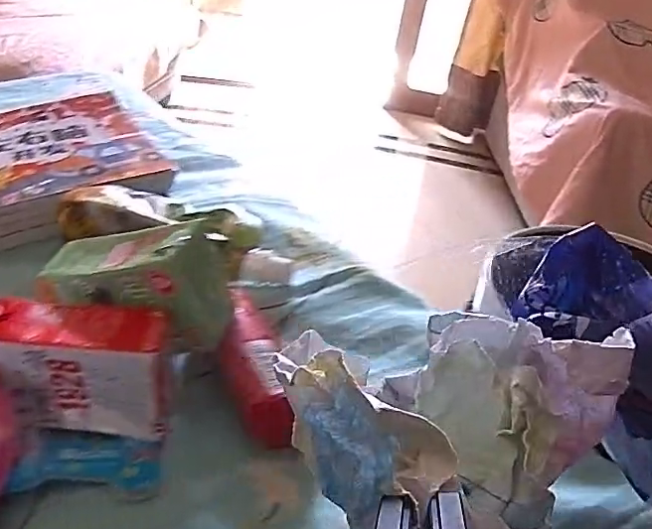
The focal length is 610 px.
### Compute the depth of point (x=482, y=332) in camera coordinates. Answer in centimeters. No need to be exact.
about 14 centimeters

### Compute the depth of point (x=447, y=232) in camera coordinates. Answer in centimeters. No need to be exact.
about 154 centimeters

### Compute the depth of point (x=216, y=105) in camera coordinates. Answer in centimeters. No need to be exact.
about 214 centimeters

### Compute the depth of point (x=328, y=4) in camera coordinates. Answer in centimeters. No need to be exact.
about 336 centimeters

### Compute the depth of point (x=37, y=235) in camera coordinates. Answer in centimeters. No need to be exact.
about 36 centimeters

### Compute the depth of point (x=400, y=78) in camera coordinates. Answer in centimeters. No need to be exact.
about 232 centimeters

